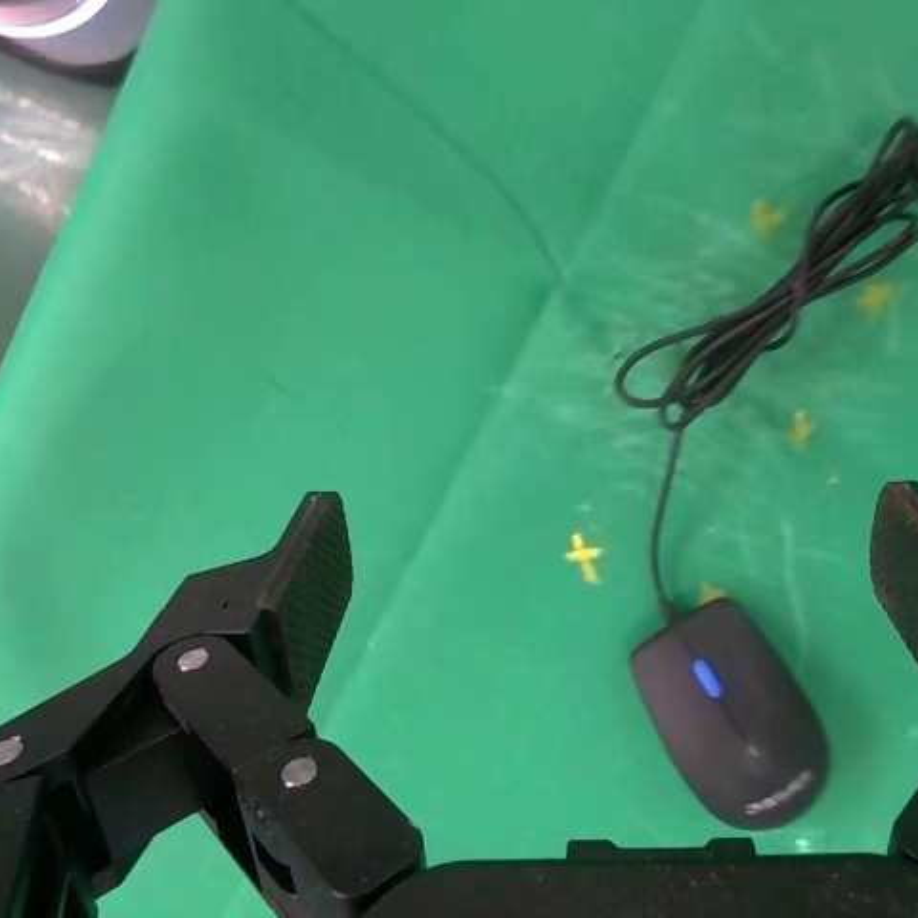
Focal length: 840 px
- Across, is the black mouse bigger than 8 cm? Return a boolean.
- False
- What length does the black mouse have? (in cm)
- Roughly 9.6 cm.
